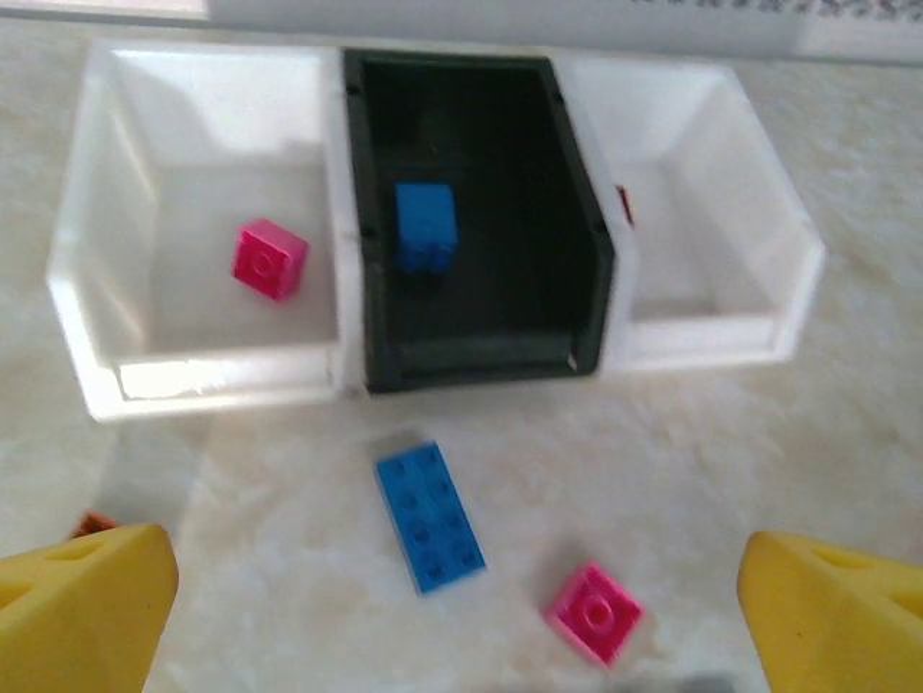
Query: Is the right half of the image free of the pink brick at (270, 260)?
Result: Yes
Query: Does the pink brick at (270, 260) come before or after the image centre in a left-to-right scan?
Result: Before
